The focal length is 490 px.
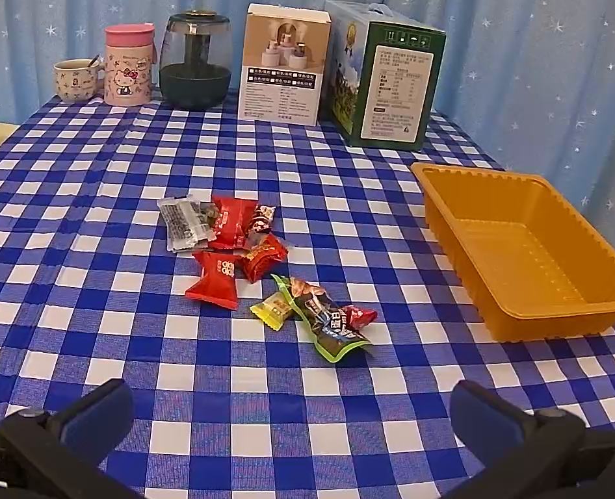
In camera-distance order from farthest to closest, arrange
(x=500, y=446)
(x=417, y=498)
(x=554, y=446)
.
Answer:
(x=417, y=498), (x=500, y=446), (x=554, y=446)

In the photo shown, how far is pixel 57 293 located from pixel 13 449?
377mm

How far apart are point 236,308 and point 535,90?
917 millimetres

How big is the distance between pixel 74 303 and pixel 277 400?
0.204m

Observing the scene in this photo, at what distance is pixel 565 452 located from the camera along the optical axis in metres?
0.074

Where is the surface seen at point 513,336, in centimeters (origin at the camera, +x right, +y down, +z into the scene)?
(19.8, 8.2, 43.1)

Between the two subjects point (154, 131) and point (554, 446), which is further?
point (154, 131)

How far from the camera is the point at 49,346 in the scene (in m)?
0.354

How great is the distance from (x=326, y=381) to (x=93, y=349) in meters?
0.191

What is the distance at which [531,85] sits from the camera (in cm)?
98.8

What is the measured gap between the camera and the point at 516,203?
0.625 meters

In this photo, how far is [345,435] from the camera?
1.102ft

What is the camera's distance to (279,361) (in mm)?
388

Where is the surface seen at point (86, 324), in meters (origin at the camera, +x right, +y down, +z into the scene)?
(-0.189, 0.063, 0.383)

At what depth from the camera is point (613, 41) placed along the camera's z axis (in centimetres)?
90.0

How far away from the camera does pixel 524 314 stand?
38.0cm

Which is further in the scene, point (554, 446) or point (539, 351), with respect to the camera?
point (539, 351)

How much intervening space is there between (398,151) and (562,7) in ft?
1.849

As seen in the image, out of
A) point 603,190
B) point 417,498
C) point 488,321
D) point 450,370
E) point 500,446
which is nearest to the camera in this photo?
point 500,446

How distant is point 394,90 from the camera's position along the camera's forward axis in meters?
0.712

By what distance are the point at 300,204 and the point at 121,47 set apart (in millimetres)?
451

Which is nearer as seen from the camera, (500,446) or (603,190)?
(500,446)

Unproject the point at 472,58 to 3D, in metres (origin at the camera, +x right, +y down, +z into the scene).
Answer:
(0.369, -0.429, 0.985)
